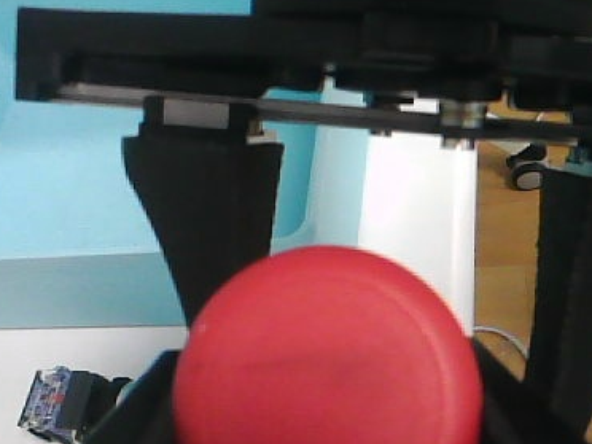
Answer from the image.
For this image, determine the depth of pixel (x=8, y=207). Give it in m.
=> 0.561
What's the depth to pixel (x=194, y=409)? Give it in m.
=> 0.095
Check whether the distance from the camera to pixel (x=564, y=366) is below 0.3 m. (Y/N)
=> Y
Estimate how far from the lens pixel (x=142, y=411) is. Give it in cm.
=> 9.7
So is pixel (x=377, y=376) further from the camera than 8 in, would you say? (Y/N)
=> N
